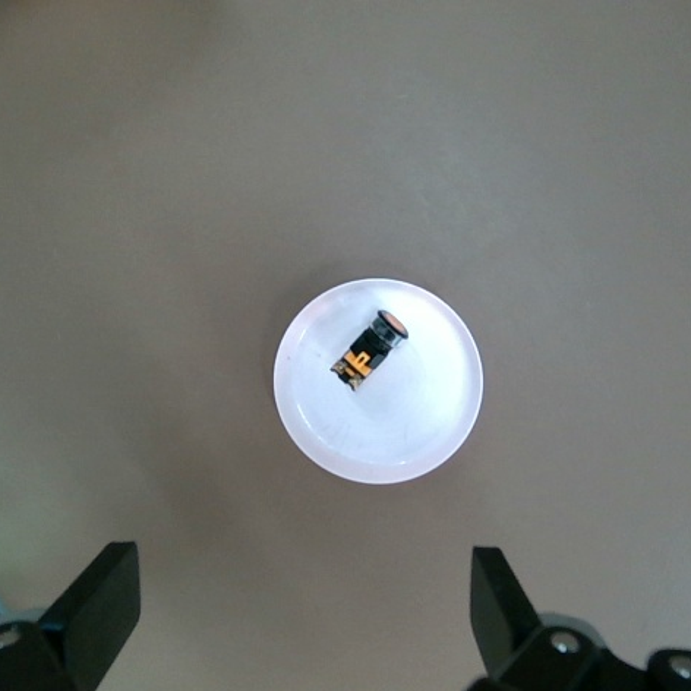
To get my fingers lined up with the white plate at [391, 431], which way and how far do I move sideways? right 5.4 cm
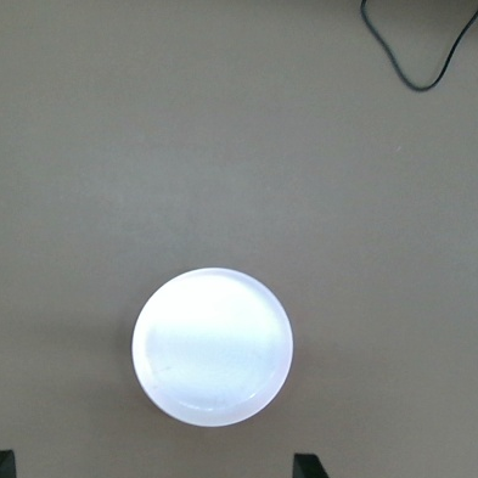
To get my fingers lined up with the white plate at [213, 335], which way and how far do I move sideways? right 4.2 cm
